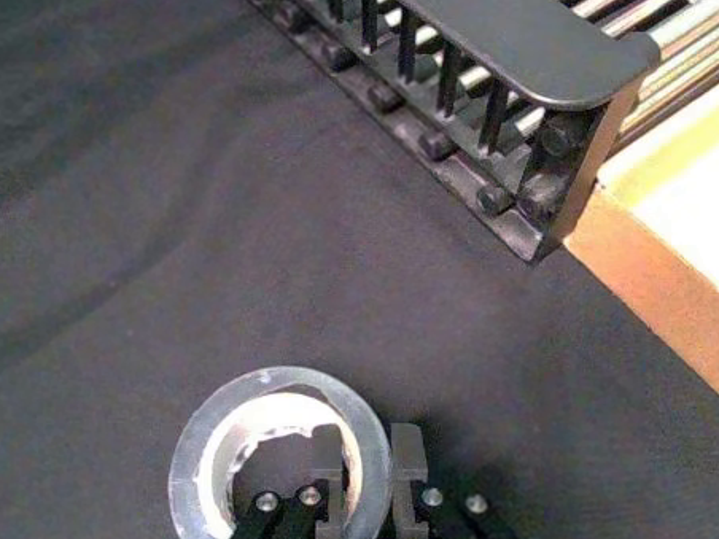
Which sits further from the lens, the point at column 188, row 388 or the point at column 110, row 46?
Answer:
The point at column 110, row 46.
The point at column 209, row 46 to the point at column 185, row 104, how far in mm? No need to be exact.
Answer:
37mm.
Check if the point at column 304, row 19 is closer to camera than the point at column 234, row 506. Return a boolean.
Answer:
False
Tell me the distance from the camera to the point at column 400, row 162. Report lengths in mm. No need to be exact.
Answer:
248mm.
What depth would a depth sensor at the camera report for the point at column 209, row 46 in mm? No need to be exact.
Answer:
286mm.
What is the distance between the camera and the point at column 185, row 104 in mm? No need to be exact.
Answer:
268mm.
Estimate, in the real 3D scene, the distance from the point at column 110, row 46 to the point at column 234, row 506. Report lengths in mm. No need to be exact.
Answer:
219mm.
